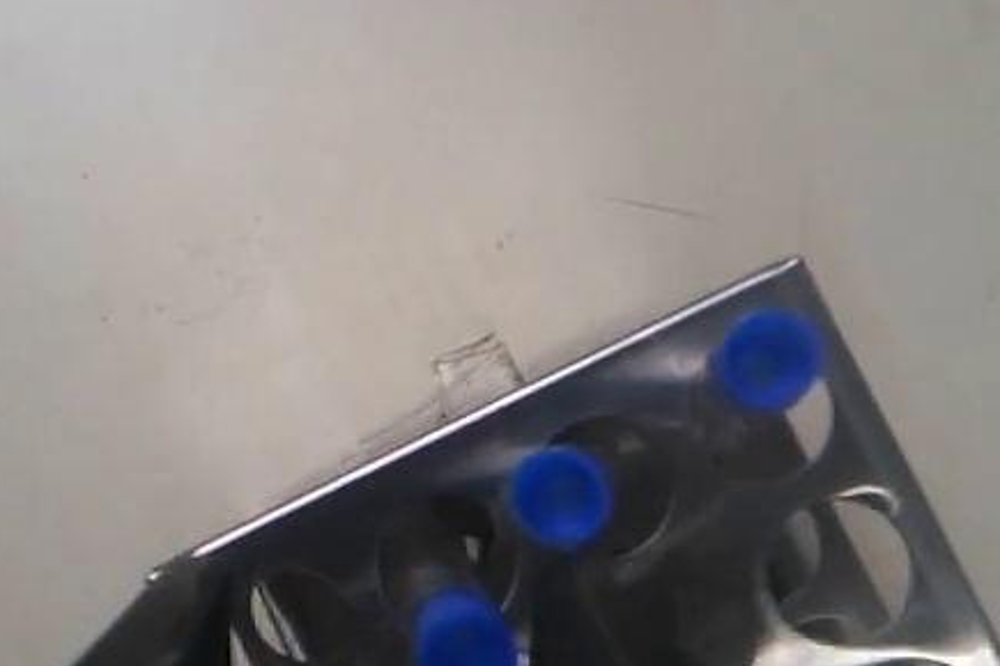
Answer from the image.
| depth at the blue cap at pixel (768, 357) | 5 in |
